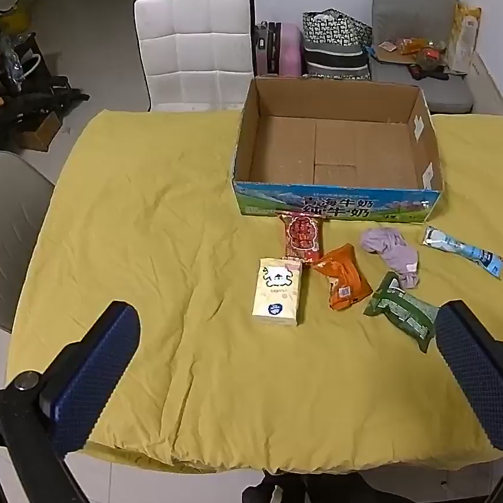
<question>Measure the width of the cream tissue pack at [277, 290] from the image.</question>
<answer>about 6.8 centimetres</answer>
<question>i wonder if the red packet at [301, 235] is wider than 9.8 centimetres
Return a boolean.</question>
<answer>false</answer>
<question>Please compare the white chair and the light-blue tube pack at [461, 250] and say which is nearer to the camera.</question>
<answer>the light-blue tube pack</answer>
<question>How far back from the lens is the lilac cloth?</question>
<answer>about 56.9 centimetres</answer>
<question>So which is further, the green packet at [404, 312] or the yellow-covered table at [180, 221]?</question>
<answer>the yellow-covered table</answer>
